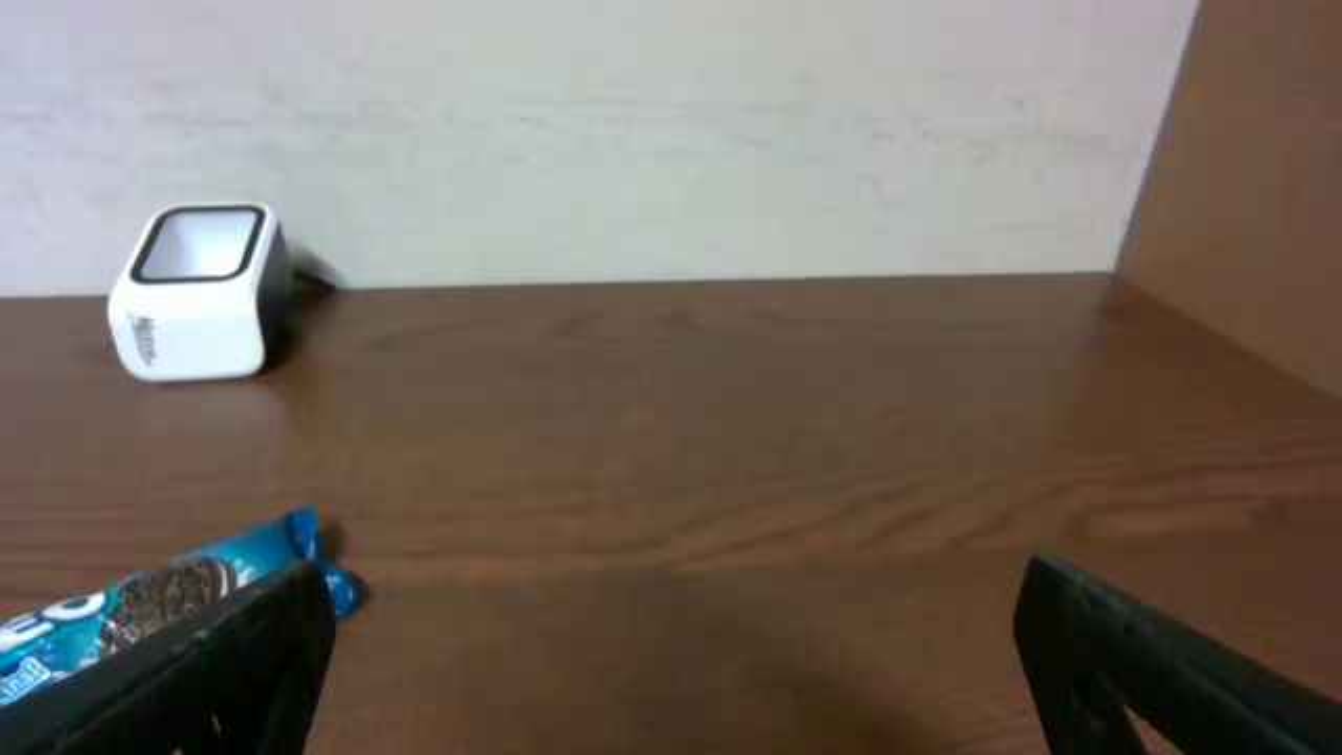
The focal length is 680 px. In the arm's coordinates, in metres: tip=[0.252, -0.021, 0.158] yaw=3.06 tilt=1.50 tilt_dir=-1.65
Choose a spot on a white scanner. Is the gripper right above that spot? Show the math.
White scanner: pixel (198, 292)
Where the gripper would land: below the image
Offset right in the image: about -0.290 m
Offset up in the image: about 0.320 m
Image right, in the arm's axes = (cos(yaw), sin(yaw)) = (cos(3.06), sin(3.06)) = (-0.997, 0.082)
Image up, in the arm's axes = (-sin(yaw), cos(yaw)) = (-0.082, -0.997)
Move = offset right * image right + offset up * image up = -0.290 * (-0.997, 0.082) + 0.320 * (-0.082, -0.997) = (0.263, -0.343) m
Target = tip + move = (0.252, -0.021) + (0.263, -0.343) = (0.515, -0.364) m
Length of the move = sqrt(0.263^2 + (-0.343)^2) = 0.432 m
Lined up (within 0.02 m)? 0.432 >= 0.02, so no
